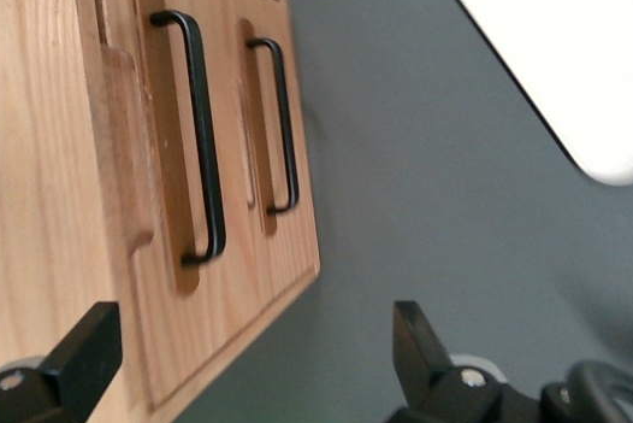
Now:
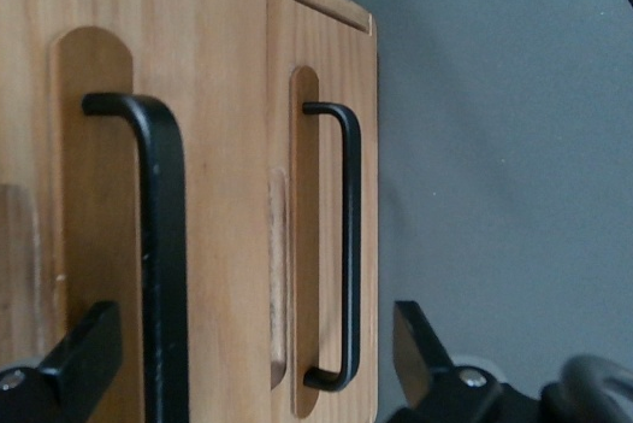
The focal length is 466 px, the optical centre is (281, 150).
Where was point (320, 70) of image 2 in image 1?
[254, 22]
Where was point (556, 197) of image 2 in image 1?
[411, 94]
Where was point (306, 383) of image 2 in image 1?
[268, 214]
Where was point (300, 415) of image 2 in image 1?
[267, 234]
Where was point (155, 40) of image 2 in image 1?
out of view
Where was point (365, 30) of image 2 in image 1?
[277, 0]
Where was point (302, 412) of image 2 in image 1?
[268, 232]
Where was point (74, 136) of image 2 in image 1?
[147, 34]
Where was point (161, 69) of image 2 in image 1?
[175, 9]
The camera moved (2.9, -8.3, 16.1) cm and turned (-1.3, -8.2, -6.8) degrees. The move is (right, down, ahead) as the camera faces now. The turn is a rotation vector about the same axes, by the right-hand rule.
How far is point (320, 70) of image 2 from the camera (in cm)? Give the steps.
In image 1: (254, 22)
Lens distortion: small
Corrected for the turn = (254, 22) rotated by (1.3, 8.2, 6.8) degrees = (337, 12)
Disparity in y = 12 - 70 = -58 px
Pixels from centre = 12 - 150 = -138 px
Depth = (focal length * move down - pixels from centre * move ahead) / disparity = (466 * (-8.3) - (-138) * 16.1) / (-58) = (-3867.8 - (-2221.8)) / (-58) = -1646 / (-58) = 28.4 cm
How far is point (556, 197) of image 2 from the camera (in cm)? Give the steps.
In image 1: (411, 94)
Lens distortion: small
Corrected for the turn = (411, 94) rotated by (1.3, 8.2, 6.8) degrees = (494, 101)
Disparity in y = 101 - 197 = -96 px
Pixels from centre = 101 - 150 = -49 px
Depth = (focal length * move down - pixels from centre * move ahead) / disparity = (466 * (-8.3) - (-49) * 16.1) / (-96) = (-3867.8 - (-788.9)) / (-96) = -3078.9 / (-96) = 32.1 cm
